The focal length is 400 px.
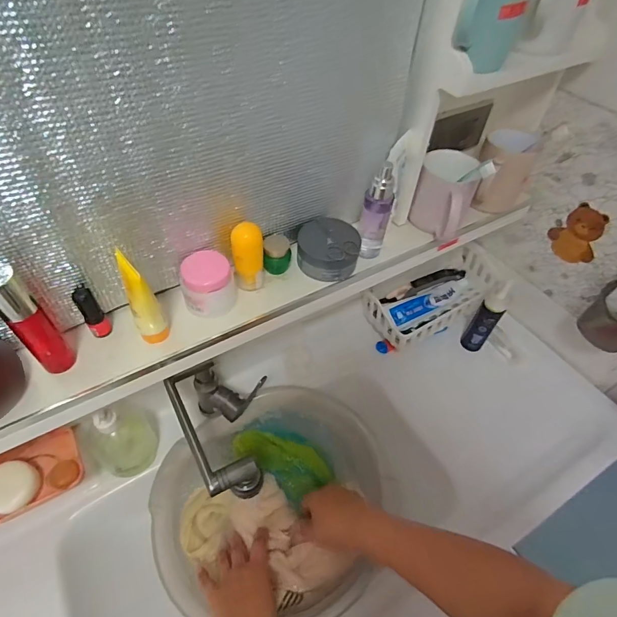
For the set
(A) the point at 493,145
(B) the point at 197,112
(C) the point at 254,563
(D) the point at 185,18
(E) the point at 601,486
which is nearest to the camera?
(D) the point at 185,18

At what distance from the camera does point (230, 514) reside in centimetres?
59.7

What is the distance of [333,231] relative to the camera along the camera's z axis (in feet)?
1.75

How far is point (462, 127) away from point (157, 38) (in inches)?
18.60

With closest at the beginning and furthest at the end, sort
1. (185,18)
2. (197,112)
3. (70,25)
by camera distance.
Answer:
1. (70,25)
2. (185,18)
3. (197,112)

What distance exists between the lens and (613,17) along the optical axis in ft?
1.72

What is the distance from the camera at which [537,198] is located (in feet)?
2.31

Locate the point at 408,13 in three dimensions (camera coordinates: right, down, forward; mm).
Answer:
(105, -314, 442)

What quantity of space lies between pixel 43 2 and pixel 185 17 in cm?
9.8

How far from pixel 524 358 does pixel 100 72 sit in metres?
0.81

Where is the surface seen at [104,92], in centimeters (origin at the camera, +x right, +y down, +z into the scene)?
(-16.3, -17.1, 31.8)

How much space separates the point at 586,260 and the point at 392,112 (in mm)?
424

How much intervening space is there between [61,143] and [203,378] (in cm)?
38.8

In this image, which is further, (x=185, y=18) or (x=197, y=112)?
(x=197, y=112)

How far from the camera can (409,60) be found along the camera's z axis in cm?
47.1

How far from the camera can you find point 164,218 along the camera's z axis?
0.42 metres

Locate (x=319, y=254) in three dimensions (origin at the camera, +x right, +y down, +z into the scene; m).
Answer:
(0.013, -0.067, 0.509)

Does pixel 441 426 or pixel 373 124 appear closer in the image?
pixel 373 124

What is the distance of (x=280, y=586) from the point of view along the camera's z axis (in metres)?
0.55

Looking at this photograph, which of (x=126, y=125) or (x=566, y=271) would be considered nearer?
(x=126, y=125)

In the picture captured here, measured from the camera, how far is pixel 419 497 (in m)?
0.64

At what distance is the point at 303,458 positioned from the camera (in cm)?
64.3

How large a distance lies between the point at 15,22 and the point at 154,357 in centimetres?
33.5
